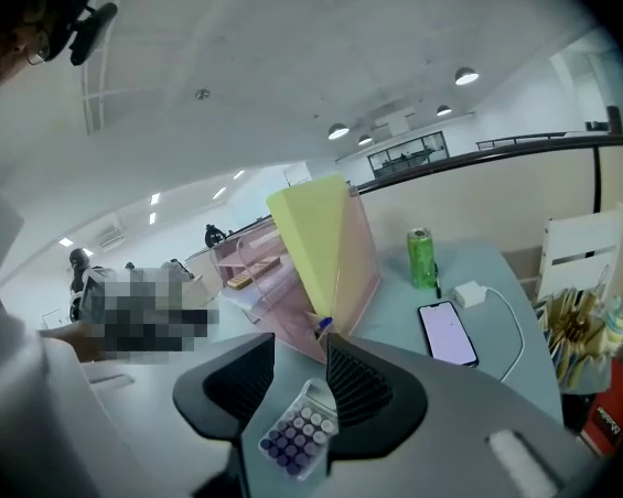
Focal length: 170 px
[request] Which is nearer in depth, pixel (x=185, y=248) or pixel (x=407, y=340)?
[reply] Pixel (x=407, y=340).
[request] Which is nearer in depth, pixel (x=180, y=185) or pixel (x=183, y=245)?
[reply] Pixel (x=180, y=185).
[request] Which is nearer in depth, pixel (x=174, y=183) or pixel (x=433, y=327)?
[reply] Pixel (x=433, y=327).
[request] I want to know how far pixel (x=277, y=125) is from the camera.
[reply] Approximately 3.67 meters.
